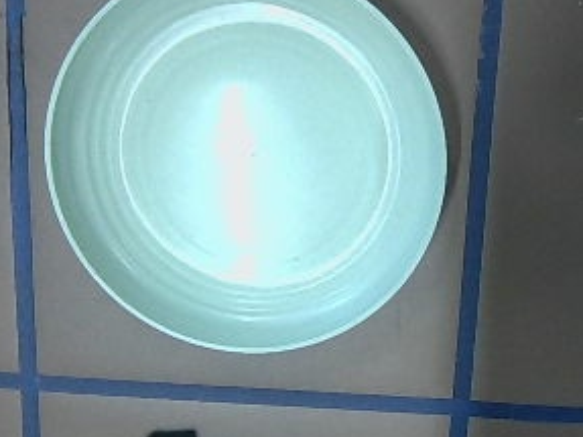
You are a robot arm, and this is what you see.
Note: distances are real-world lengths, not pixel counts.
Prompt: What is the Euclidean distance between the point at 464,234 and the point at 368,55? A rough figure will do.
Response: approximately 11 cm

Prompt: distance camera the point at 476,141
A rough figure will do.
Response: approximately 48 cm

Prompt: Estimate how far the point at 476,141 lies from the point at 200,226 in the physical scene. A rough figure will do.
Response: approximately 15 cm

